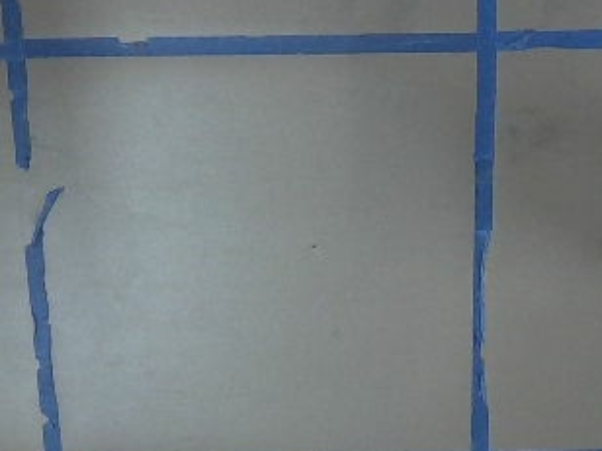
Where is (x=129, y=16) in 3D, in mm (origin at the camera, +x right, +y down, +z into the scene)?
(-88, -108, 479)

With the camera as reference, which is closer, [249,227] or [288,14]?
[288,14]

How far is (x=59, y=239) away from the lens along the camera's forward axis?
1.689ft

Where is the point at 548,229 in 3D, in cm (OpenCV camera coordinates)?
(13.4, 0.2, 48.4)

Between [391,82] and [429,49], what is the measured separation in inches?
1.03

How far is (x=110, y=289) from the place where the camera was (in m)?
0.520

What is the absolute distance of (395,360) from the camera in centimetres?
51.3

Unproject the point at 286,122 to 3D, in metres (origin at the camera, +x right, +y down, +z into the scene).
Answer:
(-0.008, -0.055, 0.484)

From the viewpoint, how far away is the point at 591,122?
467 millimetres

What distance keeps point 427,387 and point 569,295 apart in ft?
0.315

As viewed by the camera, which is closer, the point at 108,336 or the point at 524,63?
the point at 524,63

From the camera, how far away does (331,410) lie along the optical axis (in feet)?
1.722

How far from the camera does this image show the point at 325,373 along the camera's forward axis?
1.704 ft

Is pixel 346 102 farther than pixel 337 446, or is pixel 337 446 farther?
pixel 337 446

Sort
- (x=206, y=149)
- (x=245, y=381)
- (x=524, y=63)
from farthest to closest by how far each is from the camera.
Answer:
(x=245, y=381) → (x=206, y=149) → (x=524, y=63)

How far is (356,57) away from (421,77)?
1.39 inches

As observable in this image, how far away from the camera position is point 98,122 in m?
0.495

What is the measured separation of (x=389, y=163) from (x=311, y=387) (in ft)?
0.450

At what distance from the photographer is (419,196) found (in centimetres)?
48.7

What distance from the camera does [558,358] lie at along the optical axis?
19.79 inches

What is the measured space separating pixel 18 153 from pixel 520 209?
27.0 cm

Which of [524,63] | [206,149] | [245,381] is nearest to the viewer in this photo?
[524,63]

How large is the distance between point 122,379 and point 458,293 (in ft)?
0.642
